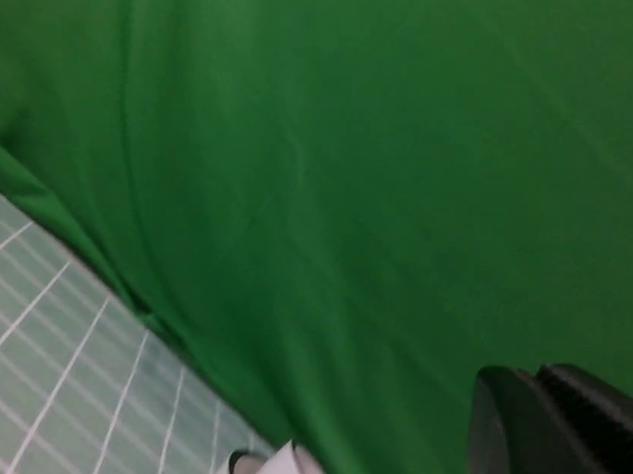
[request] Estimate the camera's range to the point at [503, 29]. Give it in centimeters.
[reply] Somewhere near 61.2 cm.
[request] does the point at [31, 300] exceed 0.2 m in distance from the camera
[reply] yes
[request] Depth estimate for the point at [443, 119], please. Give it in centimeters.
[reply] 64.1 cm.
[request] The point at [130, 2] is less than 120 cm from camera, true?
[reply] yes
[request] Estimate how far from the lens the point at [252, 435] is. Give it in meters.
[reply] 0.650 m.
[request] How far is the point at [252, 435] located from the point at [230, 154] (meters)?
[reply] Around 0.268 m.
